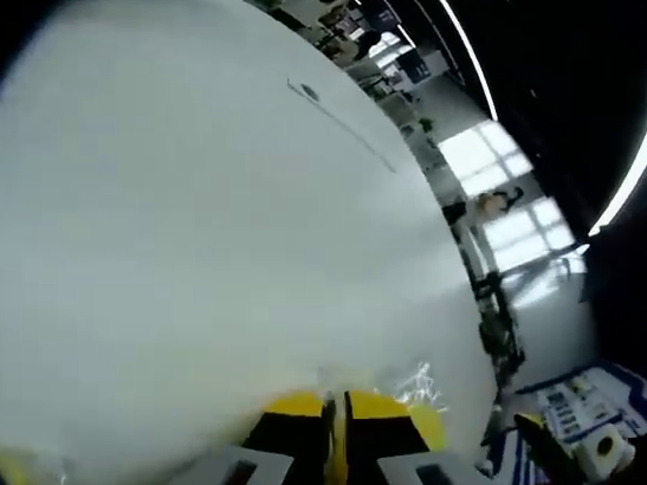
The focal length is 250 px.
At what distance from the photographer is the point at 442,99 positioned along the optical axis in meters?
4.71

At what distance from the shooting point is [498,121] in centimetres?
387.2

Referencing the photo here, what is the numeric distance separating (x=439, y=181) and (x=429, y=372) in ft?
16.45

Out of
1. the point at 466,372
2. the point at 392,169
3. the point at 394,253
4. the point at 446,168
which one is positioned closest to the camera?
the point at 394,253

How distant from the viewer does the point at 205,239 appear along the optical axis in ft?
0.38

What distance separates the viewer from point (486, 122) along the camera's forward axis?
4.04 meters

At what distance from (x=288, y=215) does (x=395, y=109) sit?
113.36 inches

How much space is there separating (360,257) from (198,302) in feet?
0.50

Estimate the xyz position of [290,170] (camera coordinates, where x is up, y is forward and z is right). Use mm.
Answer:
(59, 200, -27)

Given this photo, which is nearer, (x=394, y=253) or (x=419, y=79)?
(x=394, y=253)

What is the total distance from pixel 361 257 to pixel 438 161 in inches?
140.04

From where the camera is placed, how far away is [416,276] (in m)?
0.32

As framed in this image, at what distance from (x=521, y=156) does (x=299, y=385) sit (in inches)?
214.20

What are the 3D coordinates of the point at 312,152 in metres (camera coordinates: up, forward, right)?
(0.094, 0.247, -0.012)

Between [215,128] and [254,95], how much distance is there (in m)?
0.09

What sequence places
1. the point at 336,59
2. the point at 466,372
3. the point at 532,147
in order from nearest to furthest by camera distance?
the point at 466,372, the point at 336,59, the point at 532,147

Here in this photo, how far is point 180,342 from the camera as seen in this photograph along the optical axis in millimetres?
82

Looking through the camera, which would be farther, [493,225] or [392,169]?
[493,225]

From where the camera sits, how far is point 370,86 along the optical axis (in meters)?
3.02

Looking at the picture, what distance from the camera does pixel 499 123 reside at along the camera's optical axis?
3.84 metres

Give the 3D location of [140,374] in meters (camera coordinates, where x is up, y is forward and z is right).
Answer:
(-0.045, 0.063, -0.068)

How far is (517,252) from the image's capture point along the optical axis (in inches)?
132.28

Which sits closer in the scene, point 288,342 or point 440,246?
point 288,342
